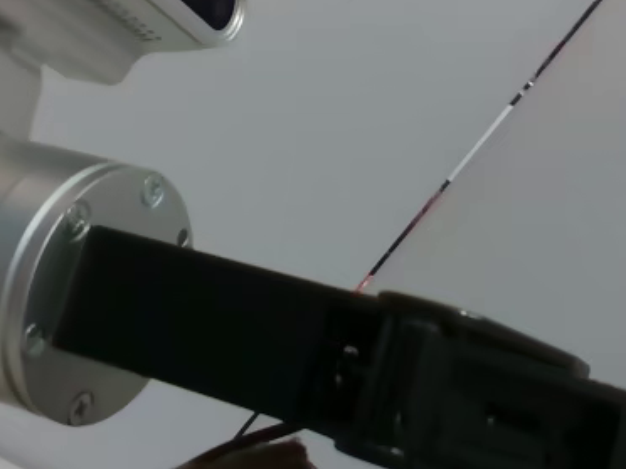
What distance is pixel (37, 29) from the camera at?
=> Pixel (37, 29) sits about 21.2 centimeters away.
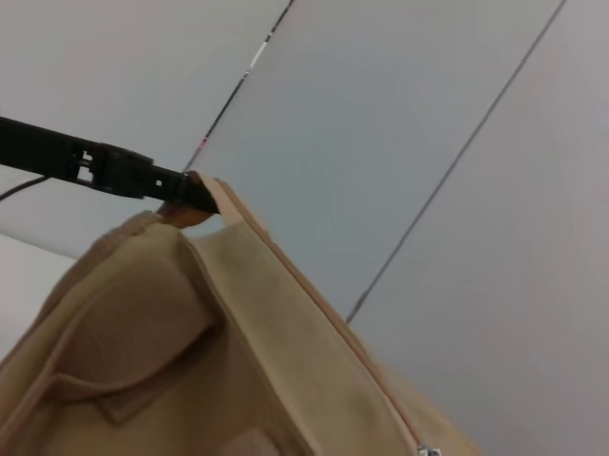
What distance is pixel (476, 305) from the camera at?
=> Pixel (476, 305) sits about 49.3 centimeters away.
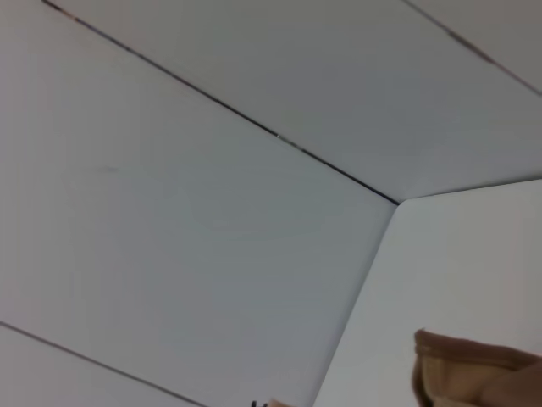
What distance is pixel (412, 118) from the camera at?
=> Pixel (412, 118) sits about 56.1 centimeters away.
